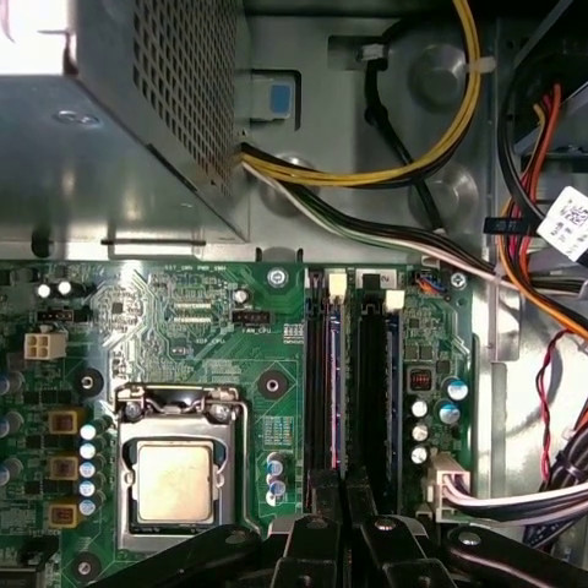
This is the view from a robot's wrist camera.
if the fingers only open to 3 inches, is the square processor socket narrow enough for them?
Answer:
yes
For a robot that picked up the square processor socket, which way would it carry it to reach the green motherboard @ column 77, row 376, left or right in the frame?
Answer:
left
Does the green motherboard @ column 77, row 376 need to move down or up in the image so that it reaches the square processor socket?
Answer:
down
